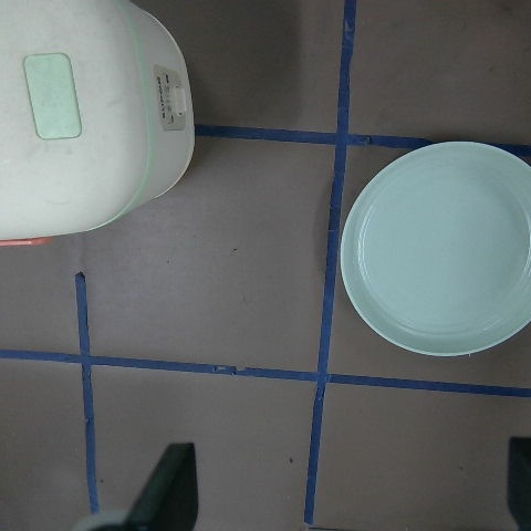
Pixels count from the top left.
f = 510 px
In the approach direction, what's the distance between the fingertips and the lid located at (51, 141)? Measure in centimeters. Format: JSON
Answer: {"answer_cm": 14.2}
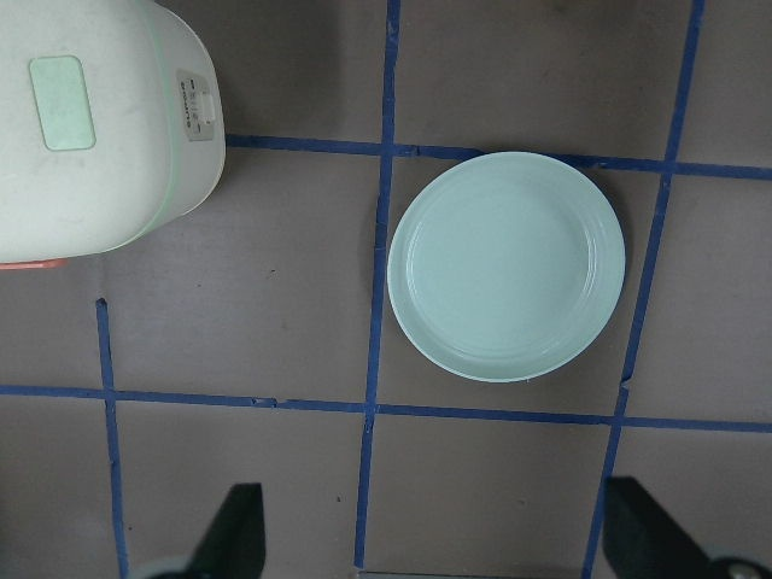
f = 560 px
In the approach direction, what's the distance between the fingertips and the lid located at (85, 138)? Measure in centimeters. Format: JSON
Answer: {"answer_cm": 13.8}
